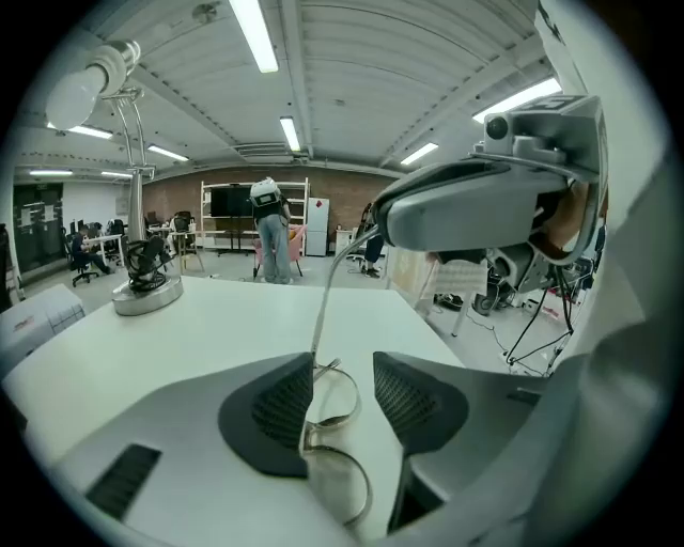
Operator: does the spot at (273,305) exceed 40 centimeters in distance from the camera
Robot: No
Operator: In this picture, how far from the camera is the spot at (341,206) in cm?
Robot: 443
Operator: Please compare the spot at (249,168) and the spot at (423,265) and say which is nearer to the camera.
Robot: spot at (423,265)
Operator: please estimate depth for the spot at (202,187)
(Unit: cm)
Robot: 326
